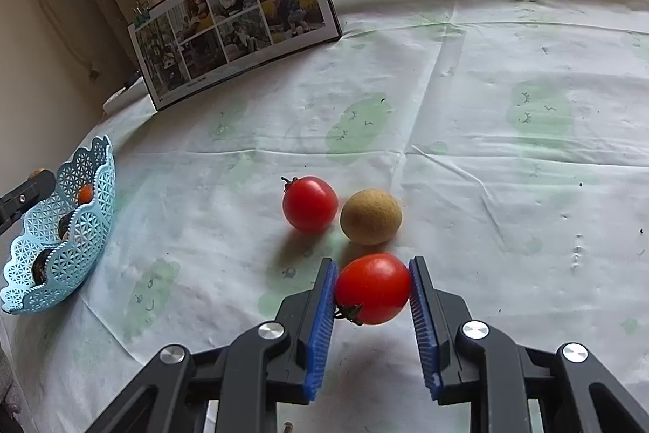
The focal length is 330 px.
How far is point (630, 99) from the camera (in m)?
0.172
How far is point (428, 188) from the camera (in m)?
0.173
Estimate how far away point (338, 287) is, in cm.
10.9
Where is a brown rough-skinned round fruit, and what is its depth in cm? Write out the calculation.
Location: (371, 217)
Edges: (340, 217), (401, 217)
Span in the image = 401 - 340 = 61 px
Actual span ≈ 2.8 cm
Depth = focal length * actual span / span in the image = 330 * 2.8 / 61 = 15.1 cm
